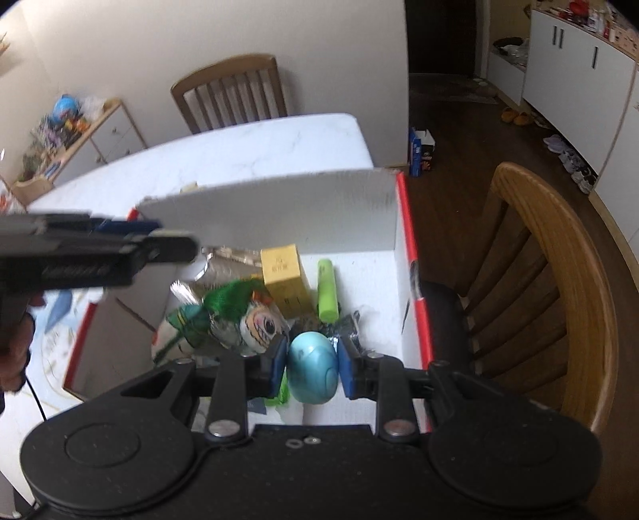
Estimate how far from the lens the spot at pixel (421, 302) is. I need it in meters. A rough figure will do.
0.17 meters

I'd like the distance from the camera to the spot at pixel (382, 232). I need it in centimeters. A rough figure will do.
30 centimeters

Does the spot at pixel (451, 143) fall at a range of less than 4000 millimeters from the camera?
yes

